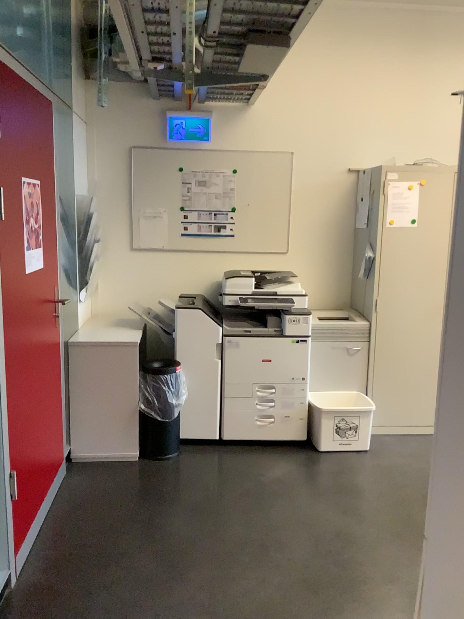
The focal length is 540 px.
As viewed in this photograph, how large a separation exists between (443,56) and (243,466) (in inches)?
128

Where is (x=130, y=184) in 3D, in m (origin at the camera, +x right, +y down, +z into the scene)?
(-0.74, -0.92, 3.99)

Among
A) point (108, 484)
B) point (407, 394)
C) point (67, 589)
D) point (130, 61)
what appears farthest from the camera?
point (407, 394)

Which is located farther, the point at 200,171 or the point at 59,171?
the point at 200,171

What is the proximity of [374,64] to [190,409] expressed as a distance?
2.83 m

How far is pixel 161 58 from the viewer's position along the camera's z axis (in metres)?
2.75

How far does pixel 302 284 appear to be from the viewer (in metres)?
4.22

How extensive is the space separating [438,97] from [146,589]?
379 cm

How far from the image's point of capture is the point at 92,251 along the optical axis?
12.5 ft

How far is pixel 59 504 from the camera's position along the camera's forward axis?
286cm

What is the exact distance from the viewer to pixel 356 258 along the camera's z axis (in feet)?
13.9

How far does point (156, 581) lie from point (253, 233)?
2.56 m

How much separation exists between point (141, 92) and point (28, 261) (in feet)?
6.66

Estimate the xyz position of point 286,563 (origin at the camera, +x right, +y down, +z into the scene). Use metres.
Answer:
(0.25, 1.13, 2.44)

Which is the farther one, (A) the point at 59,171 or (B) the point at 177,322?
(B) the point at 177,322

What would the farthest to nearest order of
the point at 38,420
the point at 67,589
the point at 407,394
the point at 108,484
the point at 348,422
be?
1. the point at 407,394
2. the point at 348,422
3. the point at 108,484
4. the point at 38,420
5. the point at 67,589

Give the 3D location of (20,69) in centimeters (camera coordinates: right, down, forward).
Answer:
(-89, -101, 227)

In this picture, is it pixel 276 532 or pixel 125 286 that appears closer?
pixel 276 532

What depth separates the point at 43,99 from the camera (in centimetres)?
263

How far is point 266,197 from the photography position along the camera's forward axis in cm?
409

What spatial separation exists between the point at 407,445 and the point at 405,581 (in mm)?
1522

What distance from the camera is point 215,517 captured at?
2.80m

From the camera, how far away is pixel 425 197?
3.70m
